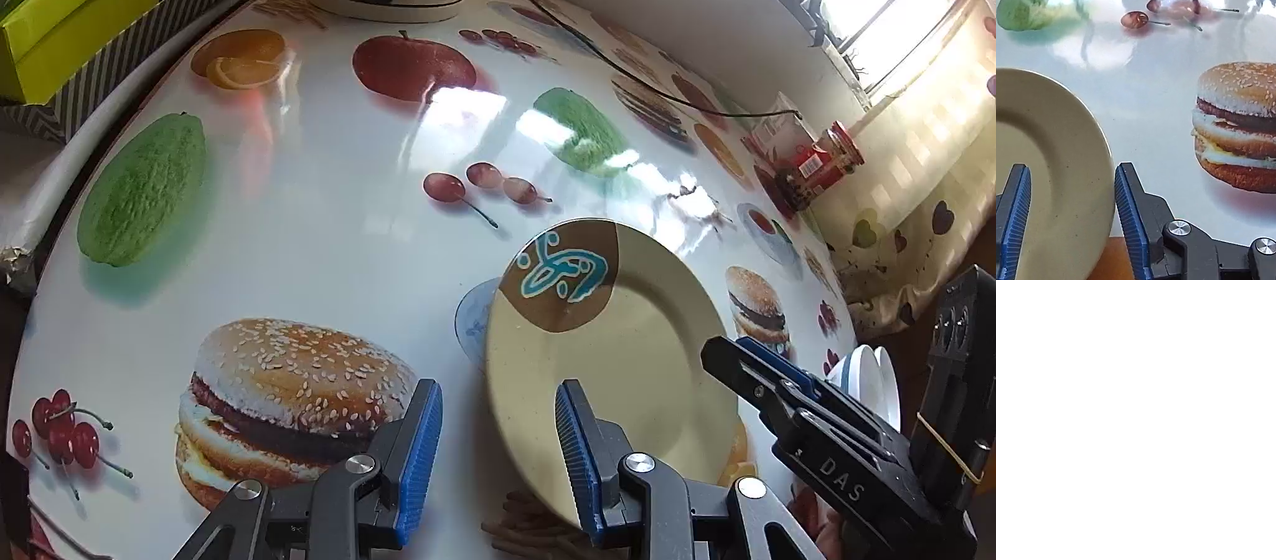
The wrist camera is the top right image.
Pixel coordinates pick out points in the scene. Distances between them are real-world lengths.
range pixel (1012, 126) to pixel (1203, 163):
10 centimetres
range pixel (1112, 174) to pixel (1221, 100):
8 centimetres
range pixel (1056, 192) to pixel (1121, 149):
4 centimetres
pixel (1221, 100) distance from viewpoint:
17 centimetres
